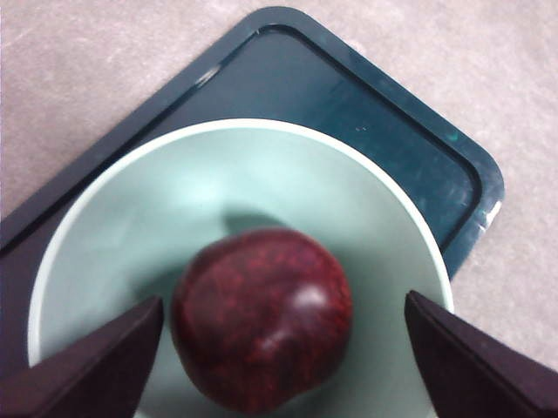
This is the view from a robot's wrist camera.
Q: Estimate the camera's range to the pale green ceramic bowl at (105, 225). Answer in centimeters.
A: about 12.6cm
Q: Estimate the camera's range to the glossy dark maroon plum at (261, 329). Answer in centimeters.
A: about 10.8cm
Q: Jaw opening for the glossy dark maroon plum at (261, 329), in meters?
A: about 0.055m
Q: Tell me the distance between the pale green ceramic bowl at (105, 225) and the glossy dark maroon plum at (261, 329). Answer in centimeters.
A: about 6.1cm
